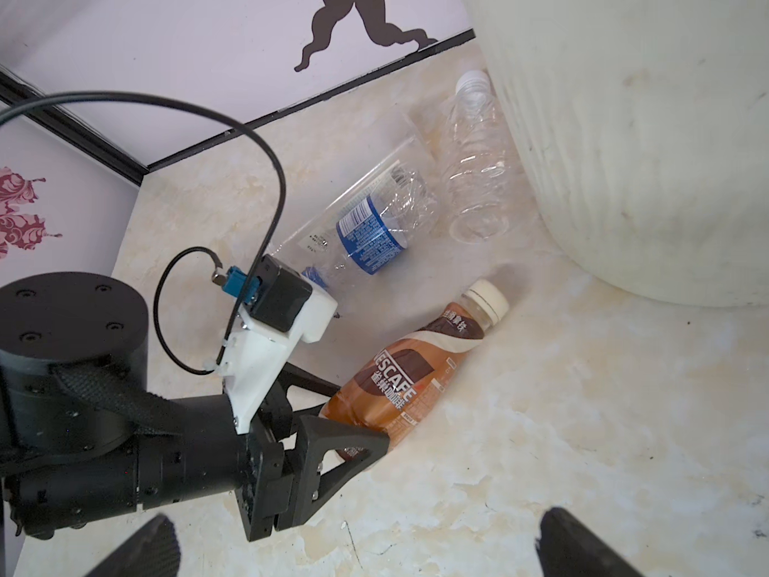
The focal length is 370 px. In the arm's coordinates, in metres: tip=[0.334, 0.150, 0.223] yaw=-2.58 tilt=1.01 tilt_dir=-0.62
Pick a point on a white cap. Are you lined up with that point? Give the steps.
White cap: at (481, 291)
Going straight down, the gripper lands at: (513, 511)
Offset right in the picture ≈ 0.008 m, ignoring height (the point only appears left of the landing spot because of the viewpoint)
Offset up in the picture ≈ 0.145 m
Picture right, in the arm's axes = (cos(yaw), sin(yaw)) = (cos(-2.58), sin(-2.58)) = (-0.846, -0.533)
Picture up, in the arm's axes = (-sin(yaw), cos(yaw)) = (0.533, -0.846)
Move = offset right · picture right + offset up · picture up = 0.008 · (-0.846, -0.533) + 0.145 · (0.533, -0.846) = (0.071, -0.127) m
Target = tip + move = (0.334, 0.150) + (0.071, -0.127) = (0.405, 0.023) m
Length of the move = √(0.071² + (-0.127)²) = 0.145 m
Lined up (within 0.02 m)? 0.145 ≥ 0.02, so no
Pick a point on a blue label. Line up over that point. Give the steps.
Blue label: at (370, 244)
Going straight down, the gripper lands at: (513, 511)
Offset right in the picture ≈ -0.075 m
Offset up in the picture ≈ 0.200 m
Picture right, in the arm's axes = (cos(yaw), sin(yaw)) = (cos(-2.58), sin(-2.58)) = (-0.846, -0.533)
Picture up, in the arm's axes = (-sin(yaw), cos(yaw)) = (0.533, -0.846)
Move = offset right · picture right + offset up · picture up = -0.075 · (-0.846, -0.533) + 0.200 · (0.533, -0.846) = (0.170, -0.129) m
Target = tip + move = (0.334, 0.150) + (0.170, -0.129) = (0.504, 0.021) m
Length of the move = √(0.170² + (-0.129)²) = 0.213 m
Already lined up (within 0.02 m)? 0.213 ≥ 0.02, so no
